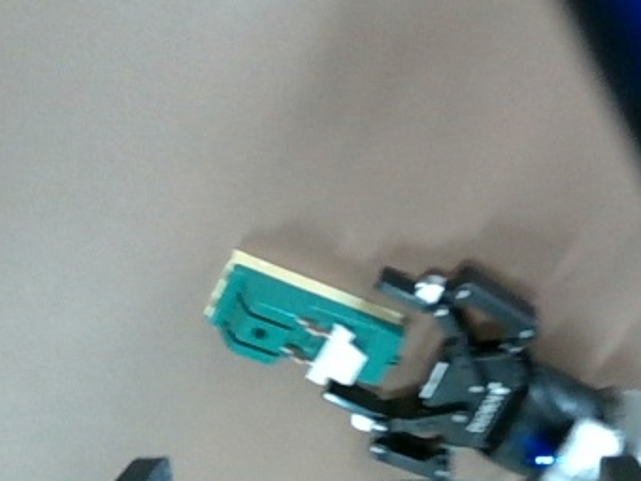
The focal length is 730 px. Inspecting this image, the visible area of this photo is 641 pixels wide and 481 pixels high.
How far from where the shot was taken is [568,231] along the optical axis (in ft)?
1.525

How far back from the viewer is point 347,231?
468 millimetres

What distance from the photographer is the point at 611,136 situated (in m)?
0.433

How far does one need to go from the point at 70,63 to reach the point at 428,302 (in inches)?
9.90

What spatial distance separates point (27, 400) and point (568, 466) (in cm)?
36.4

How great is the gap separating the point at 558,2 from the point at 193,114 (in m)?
0.220

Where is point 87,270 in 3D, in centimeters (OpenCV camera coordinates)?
(-14.3, 1.8, 48.5)

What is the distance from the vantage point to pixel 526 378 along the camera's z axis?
0.453 m

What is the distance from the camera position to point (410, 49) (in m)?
0.413

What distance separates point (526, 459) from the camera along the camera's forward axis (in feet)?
1.499

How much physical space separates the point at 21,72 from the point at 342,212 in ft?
0.642

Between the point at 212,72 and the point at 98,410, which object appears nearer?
the point at 212,72

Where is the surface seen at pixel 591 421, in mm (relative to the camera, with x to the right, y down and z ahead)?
(170, 115, 445)

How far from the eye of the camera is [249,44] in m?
0.415

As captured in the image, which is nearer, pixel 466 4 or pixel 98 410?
pixel 466 4

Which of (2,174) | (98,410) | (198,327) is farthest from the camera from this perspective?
(98,410)

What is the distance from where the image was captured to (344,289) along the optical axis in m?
0.488

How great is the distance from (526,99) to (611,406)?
216mm

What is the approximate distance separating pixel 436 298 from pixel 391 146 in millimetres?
102

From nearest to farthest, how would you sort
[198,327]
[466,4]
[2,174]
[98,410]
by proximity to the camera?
1. [466,4]
2. [2,174]
3. [198,327]
4. [98,410]

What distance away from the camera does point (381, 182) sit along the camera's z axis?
0.452 meters

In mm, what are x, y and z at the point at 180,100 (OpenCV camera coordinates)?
(-79, -80, 432)

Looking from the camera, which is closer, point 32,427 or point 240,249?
point 240,249
